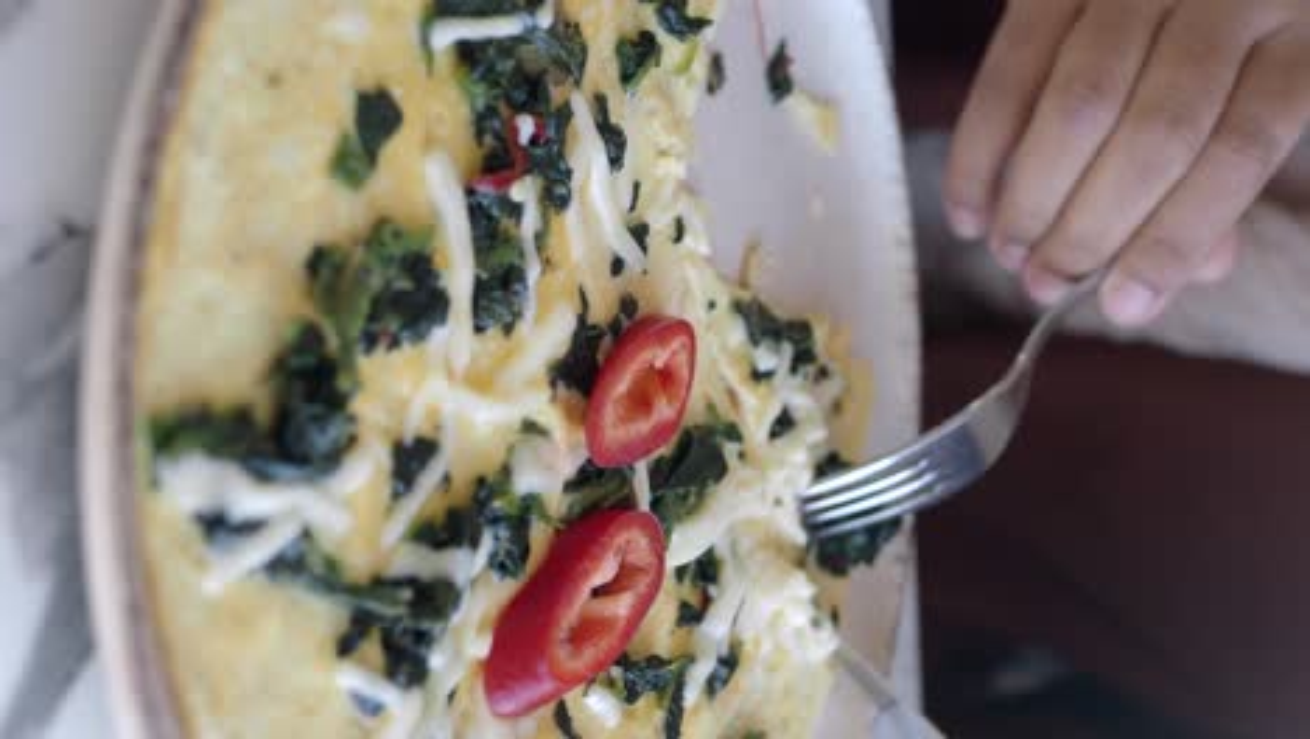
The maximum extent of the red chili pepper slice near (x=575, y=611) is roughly 0.054 m.
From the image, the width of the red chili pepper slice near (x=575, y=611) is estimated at 0.025 m.
